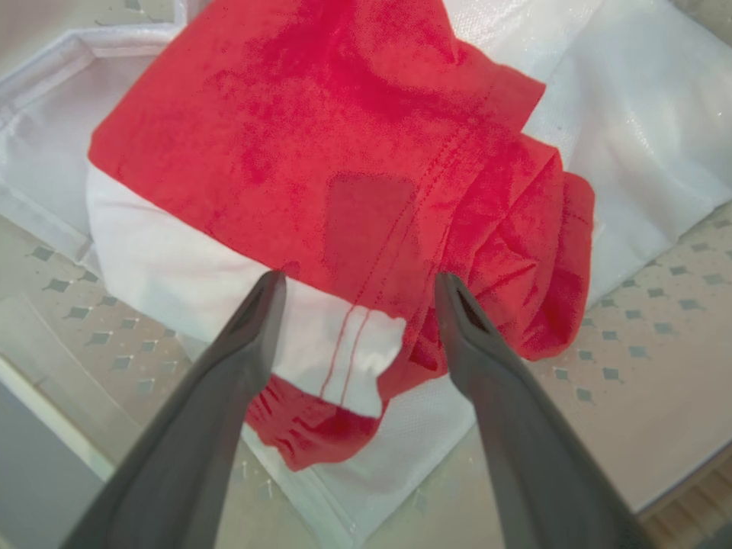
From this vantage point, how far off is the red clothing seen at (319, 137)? Its depth is about 13 centimeters.
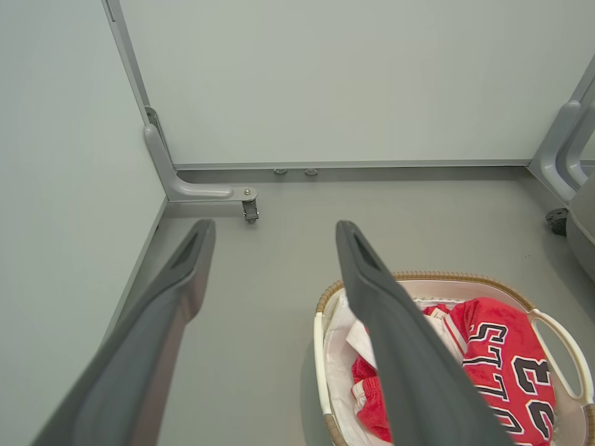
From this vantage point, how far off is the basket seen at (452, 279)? Its depth is about 45 centimeters.
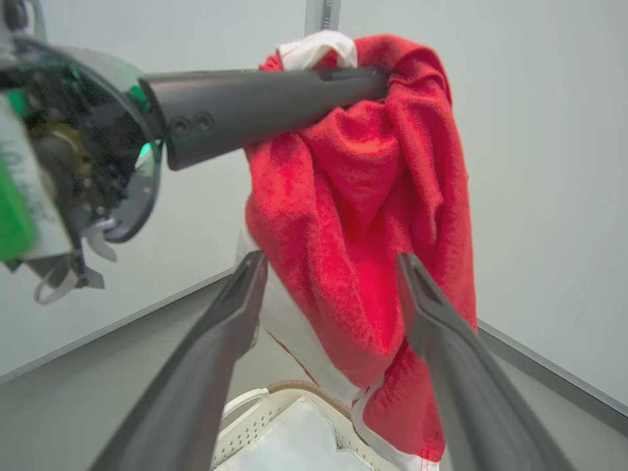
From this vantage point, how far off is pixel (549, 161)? Its depth is about 50 centimeters.
